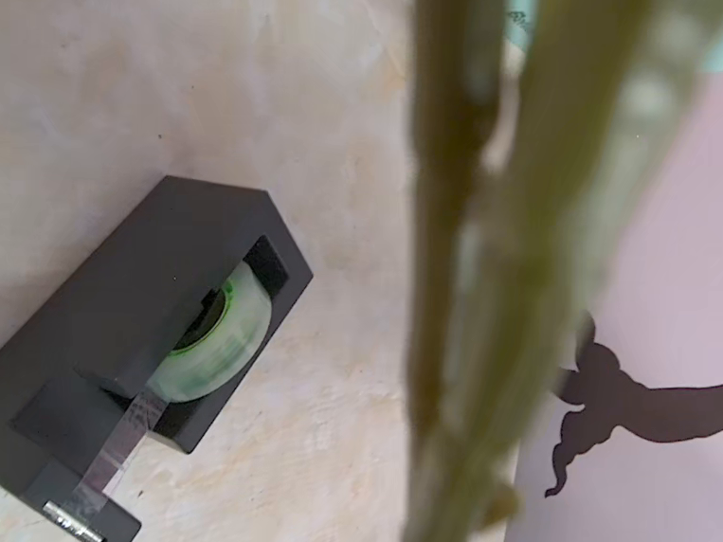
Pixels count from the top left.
Find the true width of the tape roll.
=> About 2.2 cm
